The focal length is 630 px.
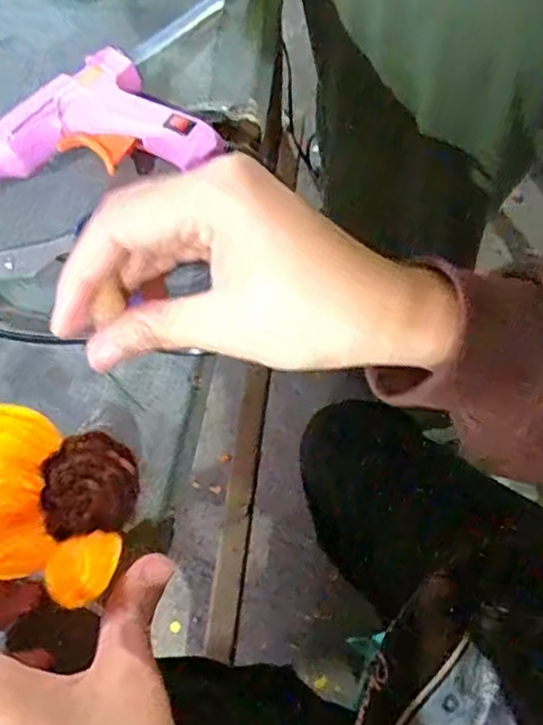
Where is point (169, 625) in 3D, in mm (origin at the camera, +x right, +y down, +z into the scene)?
(-154, 401, 961)

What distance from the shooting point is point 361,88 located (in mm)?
477

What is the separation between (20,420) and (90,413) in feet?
0.128

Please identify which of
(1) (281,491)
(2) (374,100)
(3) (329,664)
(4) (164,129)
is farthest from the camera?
(1) (281,491)

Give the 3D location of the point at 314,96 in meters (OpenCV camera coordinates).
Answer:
(0.034, -0.206, 0.499)

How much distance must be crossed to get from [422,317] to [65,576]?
0.160 metres

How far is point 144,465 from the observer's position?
27.6 centimetres

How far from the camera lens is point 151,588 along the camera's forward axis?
0.240 m

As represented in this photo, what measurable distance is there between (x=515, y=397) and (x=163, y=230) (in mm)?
156

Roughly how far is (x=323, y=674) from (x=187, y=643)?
0.211 metres

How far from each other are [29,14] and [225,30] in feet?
0.398

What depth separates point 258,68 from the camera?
14.82 inches

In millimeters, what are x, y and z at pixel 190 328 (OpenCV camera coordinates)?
(-28, -12, 227)

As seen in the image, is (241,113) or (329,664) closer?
(241,113)

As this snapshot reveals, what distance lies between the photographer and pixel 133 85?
0.363 meters

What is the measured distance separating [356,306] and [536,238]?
1225 millimetres

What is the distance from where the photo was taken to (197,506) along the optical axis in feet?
3.370

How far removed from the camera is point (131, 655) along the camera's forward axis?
0.689ft

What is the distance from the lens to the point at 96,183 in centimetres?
34.0

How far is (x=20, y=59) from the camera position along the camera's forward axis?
39.1cm

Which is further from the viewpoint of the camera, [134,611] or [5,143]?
[5,143]

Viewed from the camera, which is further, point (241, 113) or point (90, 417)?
point (241, 113)

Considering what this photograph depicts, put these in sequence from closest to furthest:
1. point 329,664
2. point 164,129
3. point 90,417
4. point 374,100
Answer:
point 90,417
point 164,129
point 374,100
point 329,664
